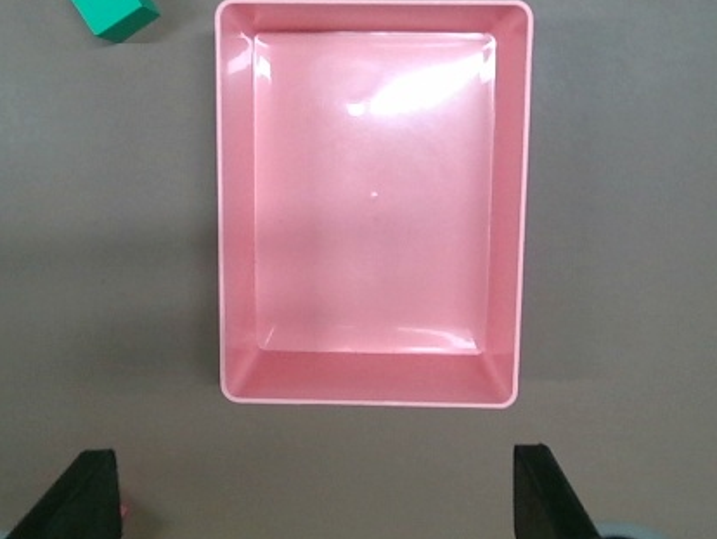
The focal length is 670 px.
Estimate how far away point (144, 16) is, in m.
0.586
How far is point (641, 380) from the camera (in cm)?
63.4
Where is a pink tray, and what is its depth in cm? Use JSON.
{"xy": [374, 115], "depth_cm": 61.1}
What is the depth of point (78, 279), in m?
0.640
